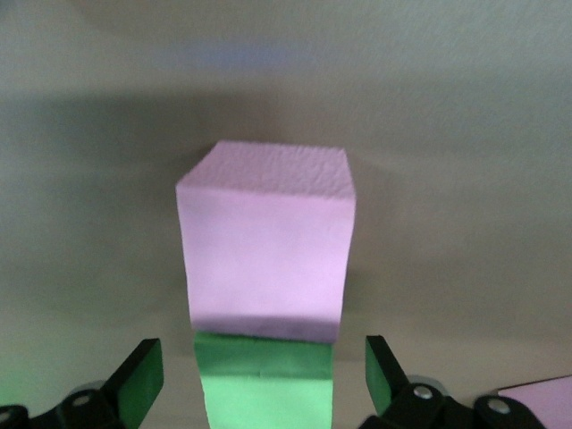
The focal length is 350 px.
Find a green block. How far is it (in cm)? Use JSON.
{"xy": [264, 385], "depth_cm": 14.6}
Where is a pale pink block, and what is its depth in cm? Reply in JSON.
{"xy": [264, 241], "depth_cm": 12.3}
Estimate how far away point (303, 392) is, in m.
0.15
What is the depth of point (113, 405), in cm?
10.9
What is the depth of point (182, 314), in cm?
22.4
